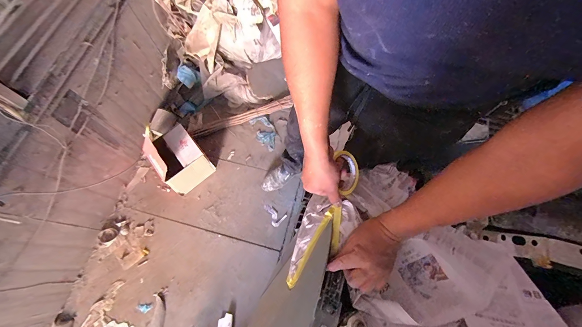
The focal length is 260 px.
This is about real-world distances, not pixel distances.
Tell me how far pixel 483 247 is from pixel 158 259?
4.334 feet

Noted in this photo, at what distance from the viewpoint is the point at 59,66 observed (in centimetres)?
94.0

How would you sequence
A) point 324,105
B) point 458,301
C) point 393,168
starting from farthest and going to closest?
point 393,168, point 458,301, point 324,105

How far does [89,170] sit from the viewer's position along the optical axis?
3.806ft

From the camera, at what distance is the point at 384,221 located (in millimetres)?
478

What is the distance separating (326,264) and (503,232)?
422mm

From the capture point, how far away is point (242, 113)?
150.8 centimetres

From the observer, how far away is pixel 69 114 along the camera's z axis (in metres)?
1.01

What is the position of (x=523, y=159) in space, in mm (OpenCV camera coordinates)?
(265, -4, 292)

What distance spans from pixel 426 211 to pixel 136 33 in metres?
1.45

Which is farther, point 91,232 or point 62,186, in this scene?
point 91,232

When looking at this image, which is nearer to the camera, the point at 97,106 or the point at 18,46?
the point at 18,46

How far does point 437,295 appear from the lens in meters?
0.50

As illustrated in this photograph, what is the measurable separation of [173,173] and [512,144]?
47.10 inches

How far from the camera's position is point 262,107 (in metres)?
1.50

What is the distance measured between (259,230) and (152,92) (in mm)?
985

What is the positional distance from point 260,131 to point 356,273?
1114 mm

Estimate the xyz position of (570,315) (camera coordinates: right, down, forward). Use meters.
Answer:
(0.663, 0.360, 0.609)

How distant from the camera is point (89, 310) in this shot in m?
1.20

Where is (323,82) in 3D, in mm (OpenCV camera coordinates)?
(52, -131, 415)

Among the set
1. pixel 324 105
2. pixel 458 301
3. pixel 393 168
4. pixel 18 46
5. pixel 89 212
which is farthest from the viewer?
pixel 89 212

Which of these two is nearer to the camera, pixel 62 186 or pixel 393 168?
pixel 393 168

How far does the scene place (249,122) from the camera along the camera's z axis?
148.9 cm
